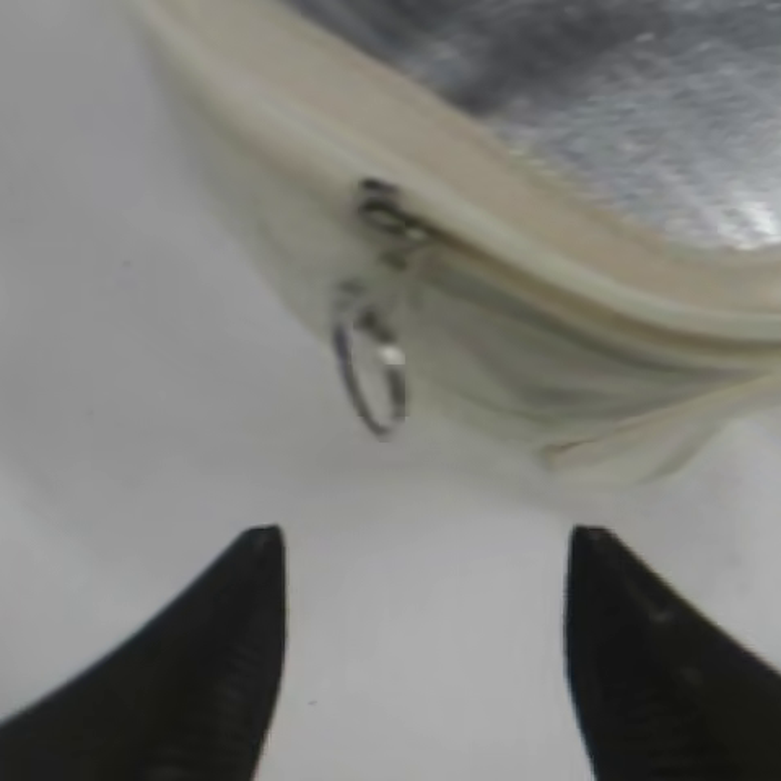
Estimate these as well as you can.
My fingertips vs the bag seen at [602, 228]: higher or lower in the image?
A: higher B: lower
B
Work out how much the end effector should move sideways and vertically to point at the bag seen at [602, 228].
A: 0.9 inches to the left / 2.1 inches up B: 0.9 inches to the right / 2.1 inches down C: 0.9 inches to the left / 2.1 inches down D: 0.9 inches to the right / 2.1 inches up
D
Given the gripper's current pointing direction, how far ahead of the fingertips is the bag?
0.3 inches
